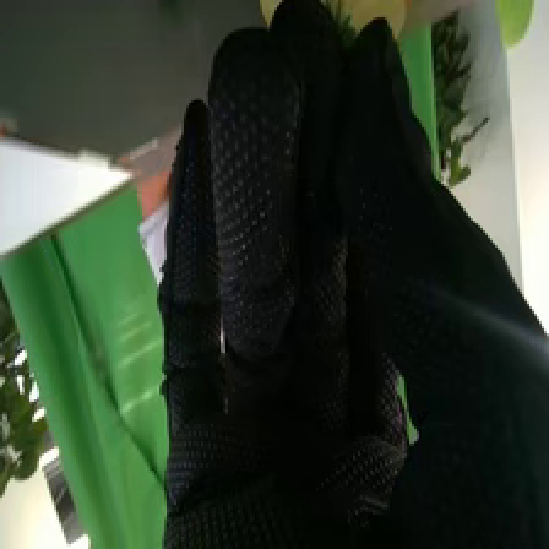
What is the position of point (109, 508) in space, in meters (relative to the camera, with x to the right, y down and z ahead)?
(-0.734, 0.580, 1.197)

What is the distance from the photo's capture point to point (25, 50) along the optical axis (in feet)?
0.264

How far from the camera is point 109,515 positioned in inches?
46.95

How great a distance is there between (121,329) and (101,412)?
0.218 meters

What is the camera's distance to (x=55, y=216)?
0.836 ft

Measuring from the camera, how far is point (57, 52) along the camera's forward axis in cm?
8.7

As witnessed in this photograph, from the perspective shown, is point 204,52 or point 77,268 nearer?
point 204,52

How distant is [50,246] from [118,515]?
72.1cm

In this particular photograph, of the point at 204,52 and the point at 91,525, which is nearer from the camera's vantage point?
the point at 204,52

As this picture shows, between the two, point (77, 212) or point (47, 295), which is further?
point (47, 295)

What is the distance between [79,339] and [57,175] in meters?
1.218

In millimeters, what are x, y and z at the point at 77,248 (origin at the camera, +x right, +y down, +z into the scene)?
(-831, -55, 1141)

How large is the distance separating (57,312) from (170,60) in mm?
1338

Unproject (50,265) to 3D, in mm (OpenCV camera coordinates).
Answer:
(-940, -15, 1136)

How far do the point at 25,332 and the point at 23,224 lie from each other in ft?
3.738

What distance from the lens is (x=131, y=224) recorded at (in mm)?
1156

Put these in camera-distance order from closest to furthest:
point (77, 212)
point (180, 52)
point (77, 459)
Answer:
1. point (180, 52)
2. point (77, 212)
3. point (77, 459)

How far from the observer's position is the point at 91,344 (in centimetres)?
116.9

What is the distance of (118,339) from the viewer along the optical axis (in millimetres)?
1196

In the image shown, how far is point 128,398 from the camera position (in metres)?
1.220

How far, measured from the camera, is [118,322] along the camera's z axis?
1190 millimetres

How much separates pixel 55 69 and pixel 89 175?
0.443ft

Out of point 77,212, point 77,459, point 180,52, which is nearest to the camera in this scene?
point 180,52
